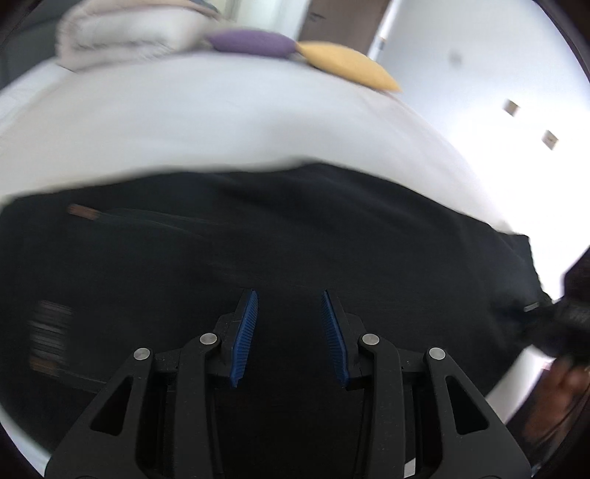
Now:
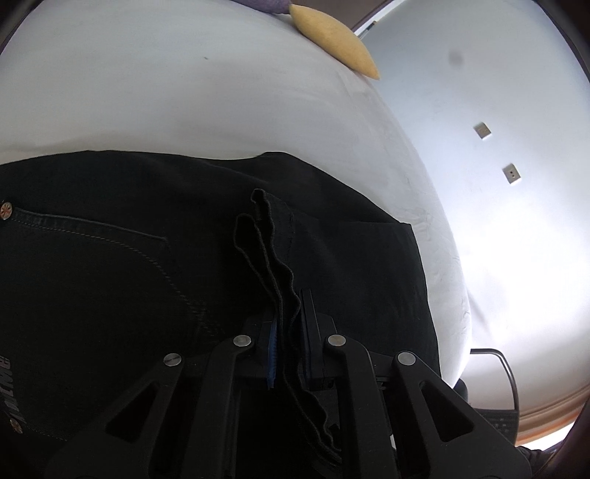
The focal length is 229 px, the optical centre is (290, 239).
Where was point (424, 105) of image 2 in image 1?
[456, 108]
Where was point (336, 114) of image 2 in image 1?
[361, 124]
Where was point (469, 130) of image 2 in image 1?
[502, 117]
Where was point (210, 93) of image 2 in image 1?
[243, 120]
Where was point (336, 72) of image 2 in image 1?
[359, 94]
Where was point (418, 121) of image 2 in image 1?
[457, 127]
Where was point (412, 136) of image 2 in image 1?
[456, 144]
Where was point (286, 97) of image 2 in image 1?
[310, 116]
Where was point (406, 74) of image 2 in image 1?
[431, 84]
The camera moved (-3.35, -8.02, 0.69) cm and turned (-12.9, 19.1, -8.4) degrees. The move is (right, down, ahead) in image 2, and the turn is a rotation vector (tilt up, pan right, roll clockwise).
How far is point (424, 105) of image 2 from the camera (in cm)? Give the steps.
In image 1: (456, 108)
Lens distortion: too large to triangulate
Depth by eye ≈ 135.1 cm
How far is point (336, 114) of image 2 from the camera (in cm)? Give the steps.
In image 1: (361, 124)
Lens distortion: too large to triangulate
Depth by eye ≈ 37.4 cm
